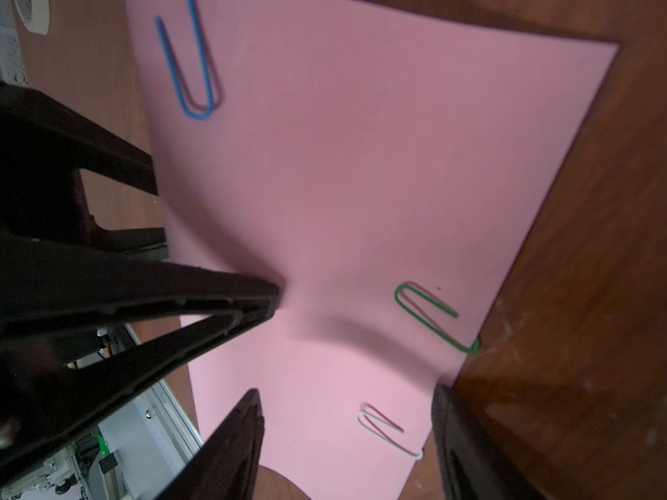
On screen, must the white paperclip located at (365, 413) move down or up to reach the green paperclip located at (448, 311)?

Up

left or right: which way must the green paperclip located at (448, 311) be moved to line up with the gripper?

Left

